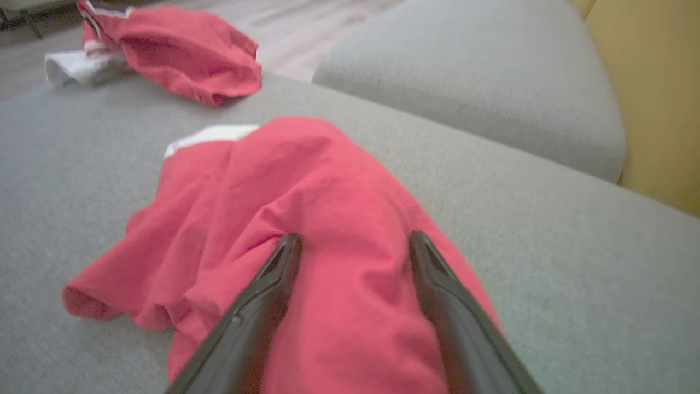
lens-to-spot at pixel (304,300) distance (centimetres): 8.3
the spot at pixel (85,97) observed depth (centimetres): 28.7
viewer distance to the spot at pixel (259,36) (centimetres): 140.5
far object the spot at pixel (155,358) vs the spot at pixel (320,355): spot at pixel (155,358)
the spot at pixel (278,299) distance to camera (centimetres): 8.1
